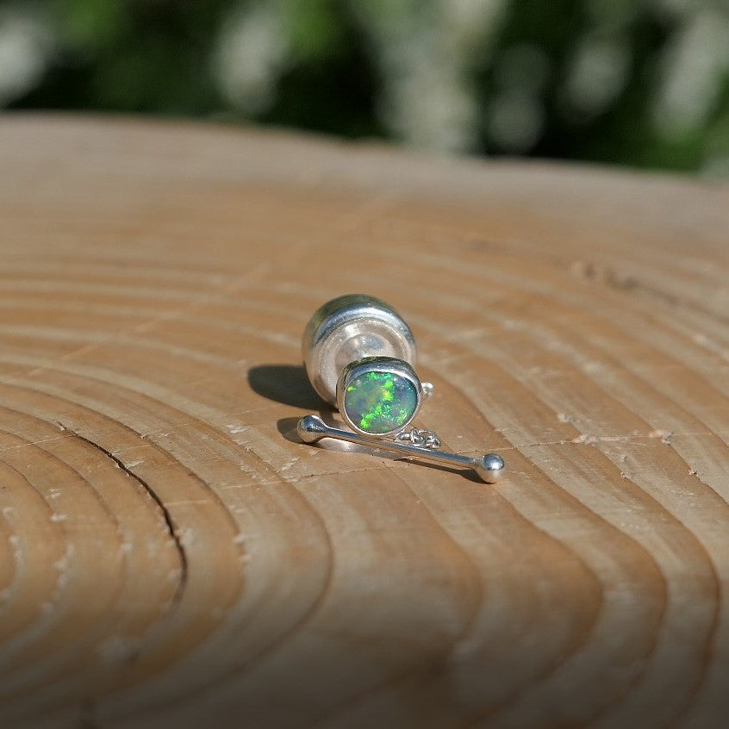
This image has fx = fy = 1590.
Question: Looking at this photo, what's the depth of the cylindrical silver body near [352, 339]?
Options: 494 millimetres | 133 millimetres | 256 millimetres
Answer: 133 millimetres

Question: Longest visible extent of the silver pin shaft near [479, 465]?
Answer: 16 millimetres.

Question: Where along the depth axis is the silver bezel setting near [377, 367], counting from the camera?
Options: 128 millimetres | 513 millimetres | 256 millimetres
Answer: 128 millimetres

